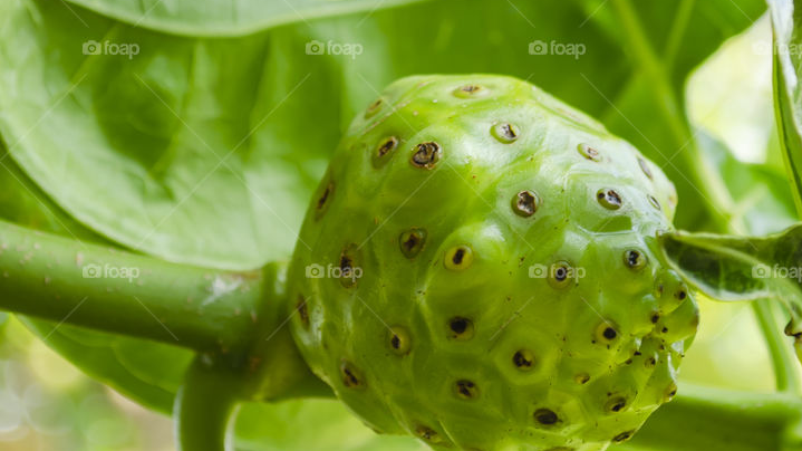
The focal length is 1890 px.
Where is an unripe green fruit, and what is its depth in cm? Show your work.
Pixel: (491, 274)
Endpoints: (340, 145), (651, 411)
Size in the image = √((651 - 340)² + (411 - 145)²) = 409 px
Actual size ≈ 4.7 cm
Depth = focal length × actual size / size in the image = 1890 × 4.7 / 409 = 21.7 cm
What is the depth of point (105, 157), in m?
0.25
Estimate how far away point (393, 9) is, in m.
0.27
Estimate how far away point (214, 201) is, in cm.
25.3
